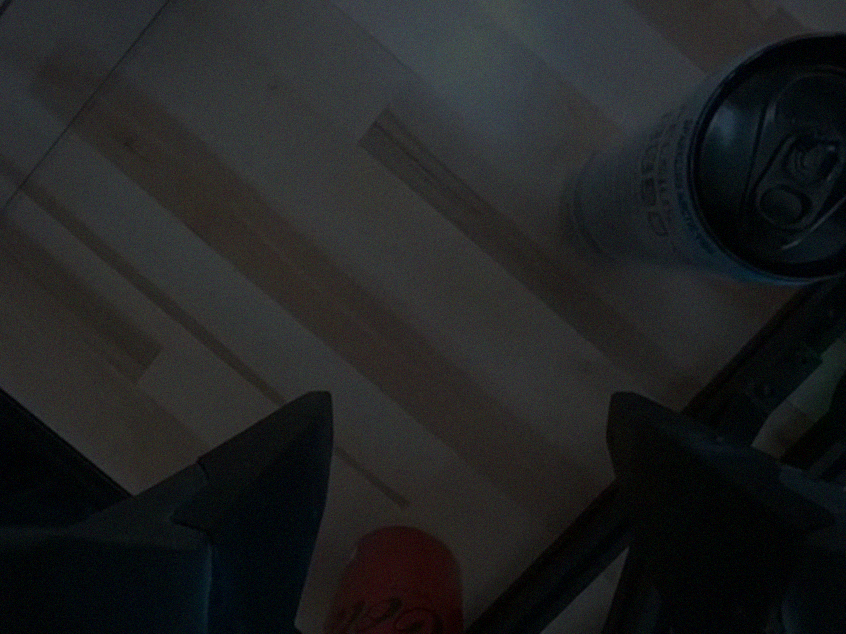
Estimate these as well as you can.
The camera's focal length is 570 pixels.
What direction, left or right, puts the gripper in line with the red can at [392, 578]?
left

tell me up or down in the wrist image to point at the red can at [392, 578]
down

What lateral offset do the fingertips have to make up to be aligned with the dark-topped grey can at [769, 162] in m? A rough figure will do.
right by 0.07

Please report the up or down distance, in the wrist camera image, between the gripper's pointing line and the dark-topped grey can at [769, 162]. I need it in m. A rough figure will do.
up by 0.04

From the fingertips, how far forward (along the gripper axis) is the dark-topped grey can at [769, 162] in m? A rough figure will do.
0.04

